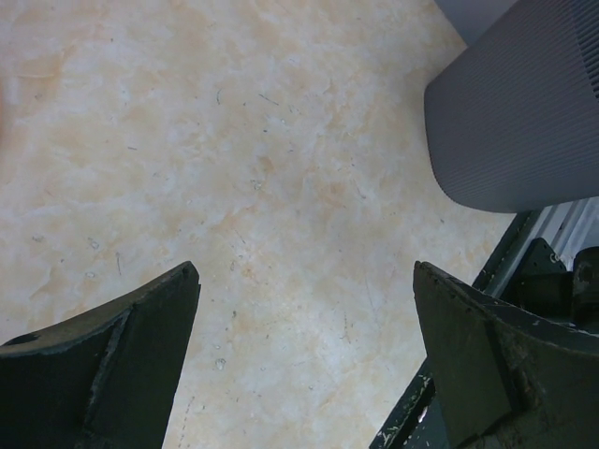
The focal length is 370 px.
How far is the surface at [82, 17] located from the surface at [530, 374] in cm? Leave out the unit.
42.7
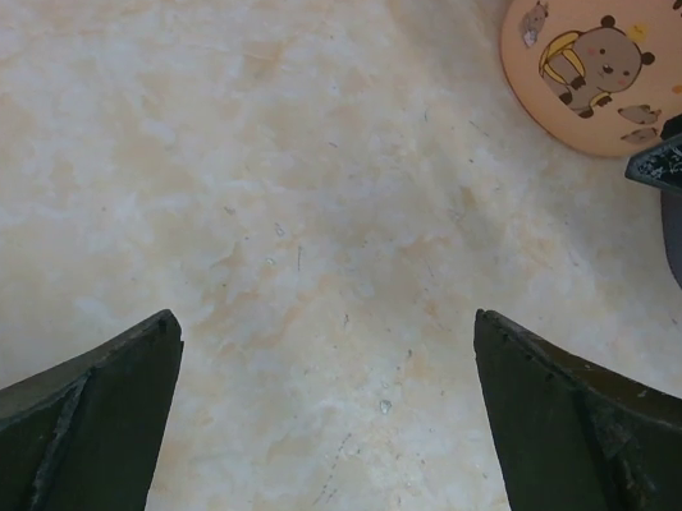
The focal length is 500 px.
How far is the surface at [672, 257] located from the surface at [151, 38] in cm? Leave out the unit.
51.8
